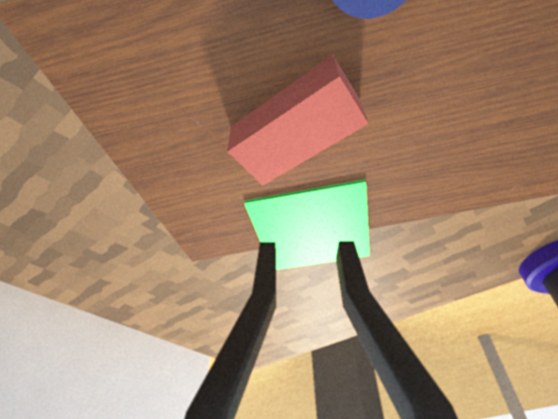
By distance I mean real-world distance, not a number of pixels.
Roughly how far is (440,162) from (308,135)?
0.13 metres

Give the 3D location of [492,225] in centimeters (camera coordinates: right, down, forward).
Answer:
(21.4, 1.6, 33.2)

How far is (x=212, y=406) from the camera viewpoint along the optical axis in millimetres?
92

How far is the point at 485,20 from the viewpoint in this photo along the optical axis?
0.20 m

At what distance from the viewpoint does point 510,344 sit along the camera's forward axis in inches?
81.73

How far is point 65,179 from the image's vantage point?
11.09 inches

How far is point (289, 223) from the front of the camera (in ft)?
1.04

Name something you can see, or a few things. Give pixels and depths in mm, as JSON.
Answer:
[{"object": "block", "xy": [297, 123], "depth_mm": 212}, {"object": "tile", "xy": [312, 222], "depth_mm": 317}]

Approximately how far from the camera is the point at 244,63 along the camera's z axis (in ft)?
0.71

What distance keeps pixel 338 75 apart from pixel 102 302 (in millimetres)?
390

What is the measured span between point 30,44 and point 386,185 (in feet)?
0.87

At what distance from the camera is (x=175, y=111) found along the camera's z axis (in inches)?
9.41

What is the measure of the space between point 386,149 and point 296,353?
0.41 m

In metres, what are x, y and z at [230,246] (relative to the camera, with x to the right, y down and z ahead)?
(-0.049, 0.038, 0.347)

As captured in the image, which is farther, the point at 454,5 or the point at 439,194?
the point at 439,194

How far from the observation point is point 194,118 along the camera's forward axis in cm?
24.3

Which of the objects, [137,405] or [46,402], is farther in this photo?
[137,405]
